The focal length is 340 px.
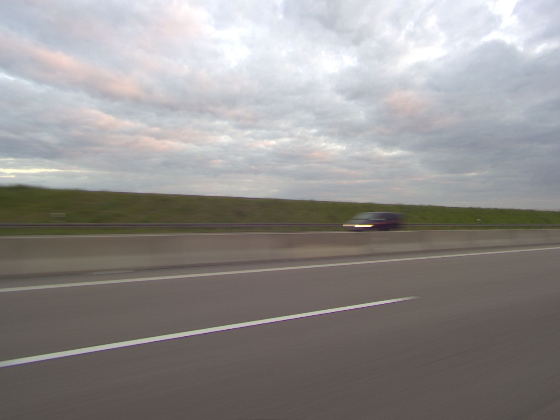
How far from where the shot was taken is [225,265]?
925cm

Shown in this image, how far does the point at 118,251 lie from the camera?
325 inches

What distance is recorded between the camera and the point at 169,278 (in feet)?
24.3

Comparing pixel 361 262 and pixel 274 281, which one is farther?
pixel 361 262

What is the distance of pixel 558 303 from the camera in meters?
6.15

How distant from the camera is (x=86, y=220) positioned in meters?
27.2

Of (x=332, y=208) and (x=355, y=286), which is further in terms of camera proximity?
(x=332, y=208)

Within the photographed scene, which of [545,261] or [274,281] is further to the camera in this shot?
[545,261]

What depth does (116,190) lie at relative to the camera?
3195 cm

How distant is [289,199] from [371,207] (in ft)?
39.8

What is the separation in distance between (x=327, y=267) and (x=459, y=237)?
921cm

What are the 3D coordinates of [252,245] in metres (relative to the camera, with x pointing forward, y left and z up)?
(10.19, 0.81, -1.02)

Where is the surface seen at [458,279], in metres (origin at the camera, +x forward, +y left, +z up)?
(8.13, -4.13, -1.55)

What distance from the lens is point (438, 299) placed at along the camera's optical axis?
624cm

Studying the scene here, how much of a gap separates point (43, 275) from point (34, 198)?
81.7 ft

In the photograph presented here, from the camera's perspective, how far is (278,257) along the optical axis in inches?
412

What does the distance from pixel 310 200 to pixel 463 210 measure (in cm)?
3098

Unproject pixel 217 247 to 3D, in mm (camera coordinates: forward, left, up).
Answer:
(9604, 1760, -1026)

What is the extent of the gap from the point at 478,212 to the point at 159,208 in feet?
176

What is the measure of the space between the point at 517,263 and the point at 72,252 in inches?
498

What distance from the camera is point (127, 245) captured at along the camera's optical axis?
840cm

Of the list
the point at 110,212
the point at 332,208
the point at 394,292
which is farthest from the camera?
the point at 332,208

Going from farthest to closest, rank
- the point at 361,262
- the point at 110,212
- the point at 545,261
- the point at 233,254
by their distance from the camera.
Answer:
1. the point at 110,212
2. the point at 545,261
3. the point at 361,262
4. the point at 233,254
